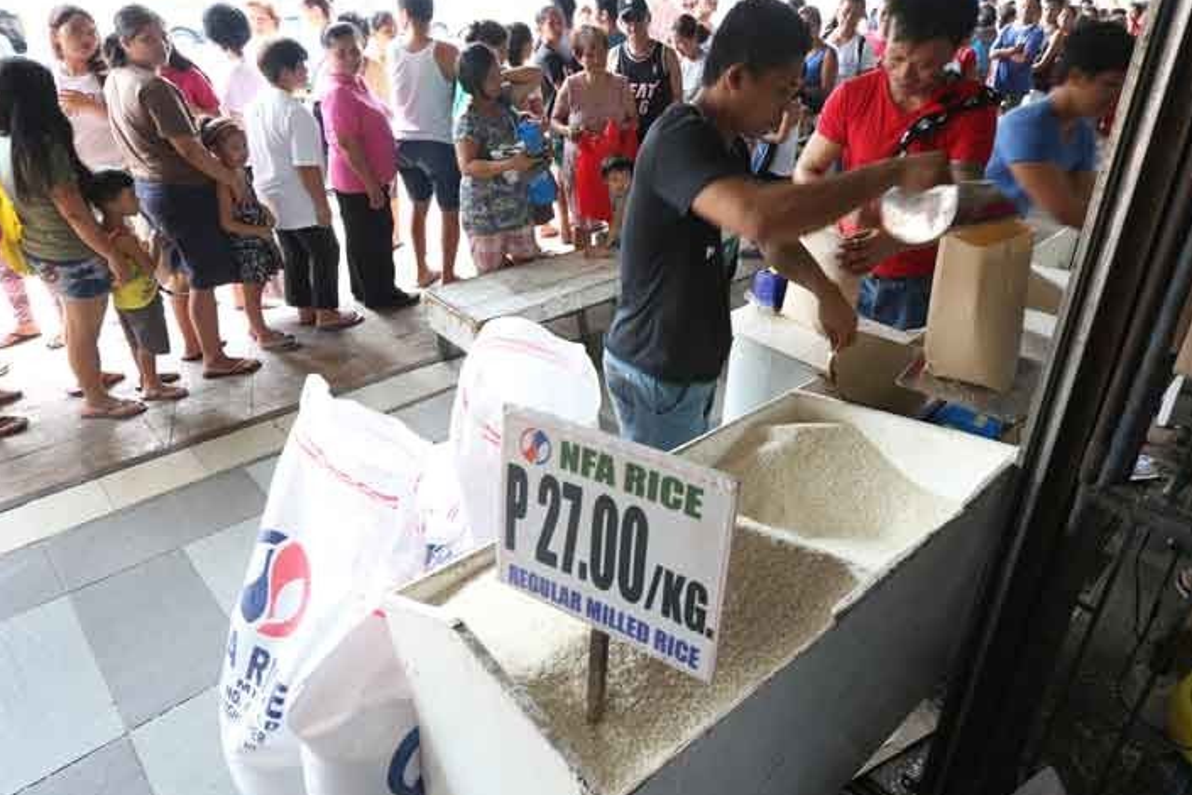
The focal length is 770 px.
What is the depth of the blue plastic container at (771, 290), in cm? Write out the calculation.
Endpoints: (772, 268), (762, 306)
Actual size ≈ 11.5 cm
Apparent size = √((772 − 762)² + (306 − 268)²) = 39 px
Distance from the camera = focal length × actual size / apparent size = 770 × 11.5 / 39 = 227.1 cm
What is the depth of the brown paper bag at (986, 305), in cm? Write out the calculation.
Endpoints: (1008, 218), (986, 390)
Actual size ≈ 37.1 cm
Apparent size = √((1008 − 986)² + (390 − 218)²) = 173 px
Distance from the camera = focal length × actual size / apparent size = 770 × 37.1 / 173 = 165.1 cm
